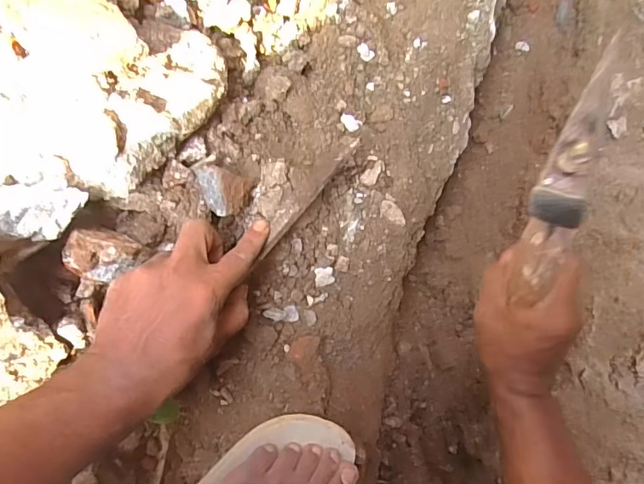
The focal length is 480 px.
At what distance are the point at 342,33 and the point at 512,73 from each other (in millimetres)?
359

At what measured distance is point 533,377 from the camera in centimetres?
37.4

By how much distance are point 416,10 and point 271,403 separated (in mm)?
442

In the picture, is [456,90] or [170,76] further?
[456,90]

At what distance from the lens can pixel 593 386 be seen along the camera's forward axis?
1.751 ft

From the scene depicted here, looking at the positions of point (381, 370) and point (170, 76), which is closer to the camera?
point (170, 76)

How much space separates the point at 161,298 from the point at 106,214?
0.398ft

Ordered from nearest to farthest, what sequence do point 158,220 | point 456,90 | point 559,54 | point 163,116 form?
point 163,116 < point 158,220 < point 456,90 < point 559,54

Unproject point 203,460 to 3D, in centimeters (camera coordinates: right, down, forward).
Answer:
(-10.8, 19.9, 43.6)

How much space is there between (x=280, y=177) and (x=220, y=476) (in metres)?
0.270

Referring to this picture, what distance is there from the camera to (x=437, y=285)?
0.693m

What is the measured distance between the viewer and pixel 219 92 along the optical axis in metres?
0.381

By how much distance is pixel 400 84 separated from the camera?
0.500m

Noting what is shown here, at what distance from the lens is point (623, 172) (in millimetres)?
544

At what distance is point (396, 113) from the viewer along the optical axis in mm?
497

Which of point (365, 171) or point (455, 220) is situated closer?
point (365, 171)

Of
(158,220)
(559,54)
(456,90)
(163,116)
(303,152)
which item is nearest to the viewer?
(163,116)

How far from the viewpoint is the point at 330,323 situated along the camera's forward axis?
48.7cm

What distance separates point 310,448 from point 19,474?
0.844ft

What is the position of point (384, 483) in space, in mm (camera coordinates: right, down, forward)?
(80, 310, 615)

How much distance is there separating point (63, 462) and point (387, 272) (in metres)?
0.346

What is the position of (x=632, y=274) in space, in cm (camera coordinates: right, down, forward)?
(34.0, 3.6, 52.5)

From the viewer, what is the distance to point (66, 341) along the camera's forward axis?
382 mm
